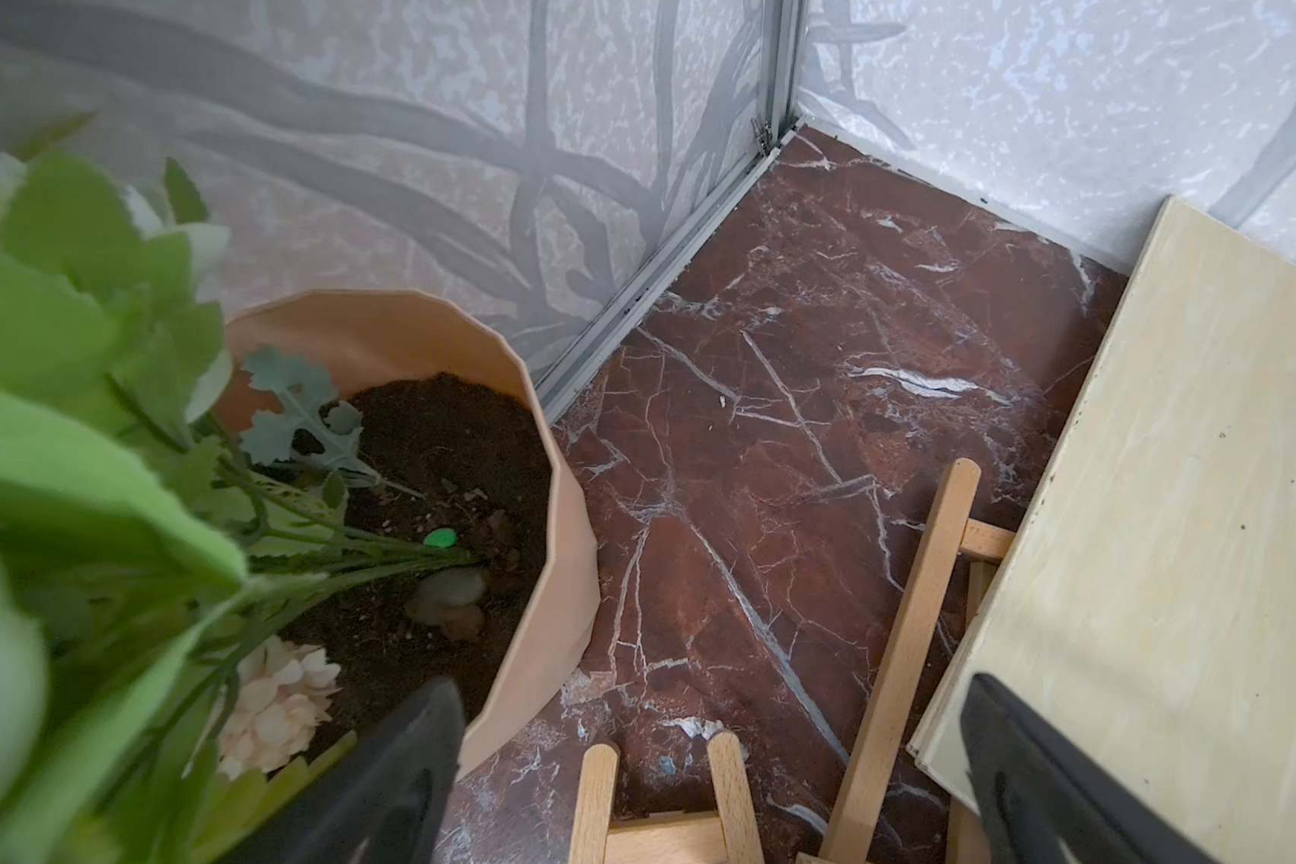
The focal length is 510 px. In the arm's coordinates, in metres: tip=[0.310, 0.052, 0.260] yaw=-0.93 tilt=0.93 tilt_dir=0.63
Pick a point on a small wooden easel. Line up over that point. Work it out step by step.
Small wooden easel: pixel (710, 838)
Spot straight below the gripper: (706, 688)
Error right in the picture ≈ 0.002 m
Error up in the picture ≈ -0.065 m
Picture right, in the arm's axes = (cos(yaw), sin(yaw)) = (cos(-0.93), sin(-0.93)) = (0.598, -0.802)
Picture up, in the arm's axes = (-sin(yaw), cos(yaw)) = (0.802, 0.598)
Move = error right · picture right + error up · picture up = 0.002 · (0.598, -0.802) + (-0.065) · (0.802, 0.598) = (-0.051, -0.040) m
New position = tip + move = (0.310, 0.052) + (-0.051, -0.040) = (0.259, 0.012) m
Length of the move = √((-0.051)² + (-0.040)²) = 0.065 m
Already lined up (within 0.02 m)? 0.065 ≥ 0.02, so no
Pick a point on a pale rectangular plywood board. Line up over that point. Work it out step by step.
Pale rectangular plywood board: pixel (1213, 615)
Spot straight below the gripper: (706, 688)
Error right in the picture ≈ 0.294 m
Error up in the picture ≈ 0.034 m
Picture right, in the arm's axes = (cos(yaw), sin(yaw)) = (cos(-0.93), sin(-0.93)) = (0.598, -0.802)
Picture up, in the arm's axes = (-sin(yaw), cos(yaw)) = (0.802, 0.598)
Move = error right · picture right + error up · picture up = 0.294 · (0.598, -0.802) + 0.034 · (0.802, 0.598) = (0.203, -0.215) m
New position = tip + move = (0.310, 0.052) + (0.203, -0.215) = (0.513, -0.163) m
Length of the move = √(0.203² + (-0.215)²) = 0.296 m
Already lined up (within 0.02 m)? 0.296 ≥ 0.02, so no
